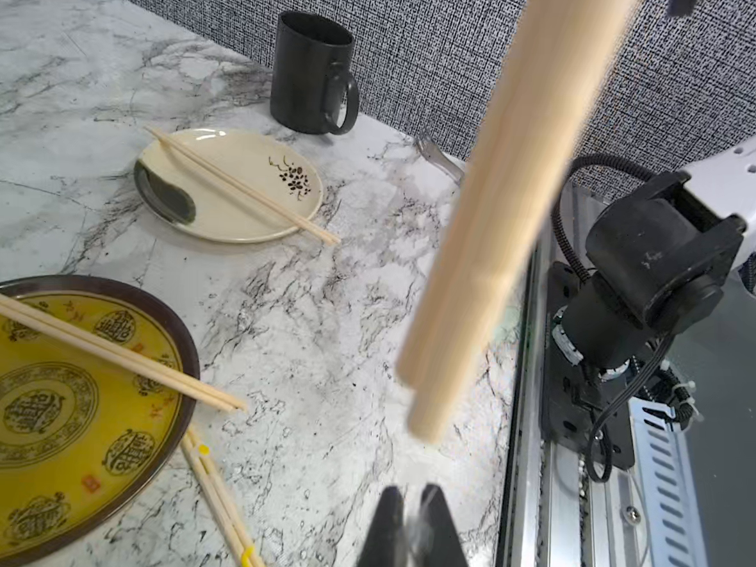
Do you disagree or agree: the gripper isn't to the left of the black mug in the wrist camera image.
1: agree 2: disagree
1
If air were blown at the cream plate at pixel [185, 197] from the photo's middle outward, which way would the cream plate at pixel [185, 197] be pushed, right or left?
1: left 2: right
1
